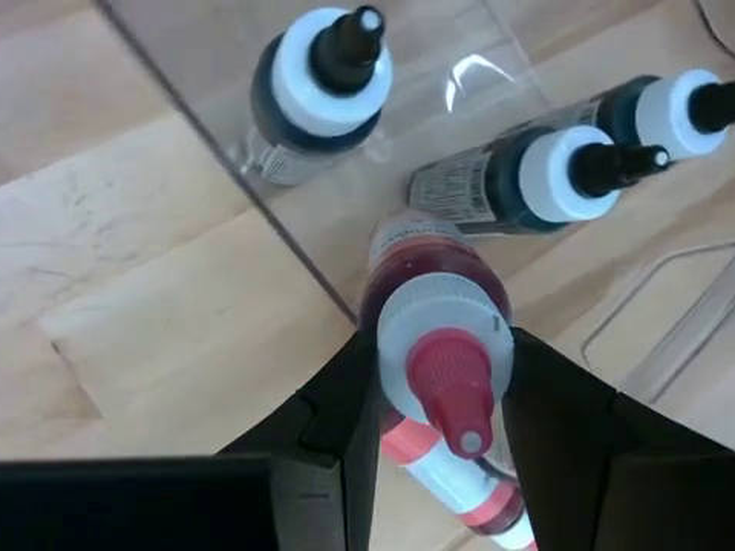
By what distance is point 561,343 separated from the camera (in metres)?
0.255

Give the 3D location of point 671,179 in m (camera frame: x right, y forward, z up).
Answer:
(0.174, 0.270, 0.055)

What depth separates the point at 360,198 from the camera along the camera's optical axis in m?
0.221

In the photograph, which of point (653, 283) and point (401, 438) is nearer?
point (401, 438)

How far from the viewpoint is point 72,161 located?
0.196 meters

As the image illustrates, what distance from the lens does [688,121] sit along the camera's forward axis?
0.490ft

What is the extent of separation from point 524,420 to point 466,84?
189 millimetres

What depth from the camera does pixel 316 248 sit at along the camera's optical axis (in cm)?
21.6

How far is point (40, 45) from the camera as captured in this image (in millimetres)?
192

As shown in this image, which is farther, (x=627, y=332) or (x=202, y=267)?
(x=627, y=332)

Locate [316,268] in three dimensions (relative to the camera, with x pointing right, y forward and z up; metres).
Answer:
(-0.022, 0.217, 0.003)

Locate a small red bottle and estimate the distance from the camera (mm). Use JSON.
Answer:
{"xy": [429, 291], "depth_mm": 98}

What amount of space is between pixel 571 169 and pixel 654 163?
0.077 feet

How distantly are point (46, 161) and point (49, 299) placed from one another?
0.173 feet

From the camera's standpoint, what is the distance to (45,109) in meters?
0.194

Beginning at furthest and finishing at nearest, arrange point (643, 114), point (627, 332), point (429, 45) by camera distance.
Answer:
point (627, 332) → point (429, 45) → point (643, 114)

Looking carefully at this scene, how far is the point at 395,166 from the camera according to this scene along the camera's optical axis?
0.224 m

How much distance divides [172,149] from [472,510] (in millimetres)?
192
